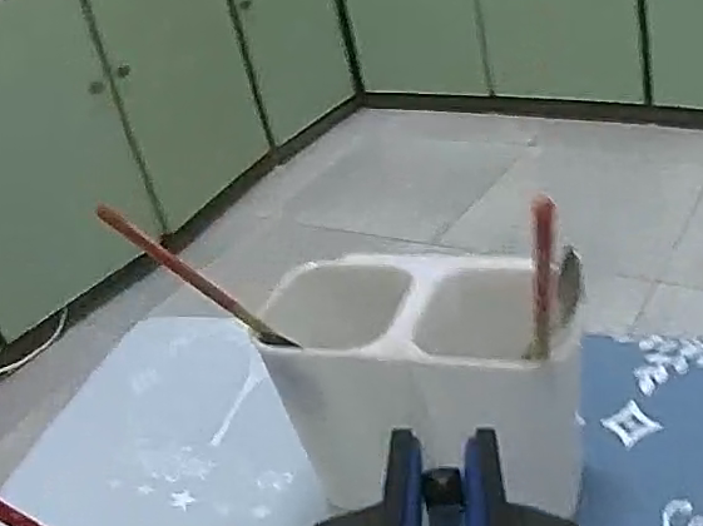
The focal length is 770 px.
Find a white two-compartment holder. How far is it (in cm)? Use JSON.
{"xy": [421, 343], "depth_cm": 33.5}
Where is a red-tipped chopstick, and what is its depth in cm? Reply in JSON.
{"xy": [253, 321], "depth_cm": 35.4}
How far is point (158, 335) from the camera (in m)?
0.58
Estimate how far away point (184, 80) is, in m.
1.76
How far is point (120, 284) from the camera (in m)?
1.72
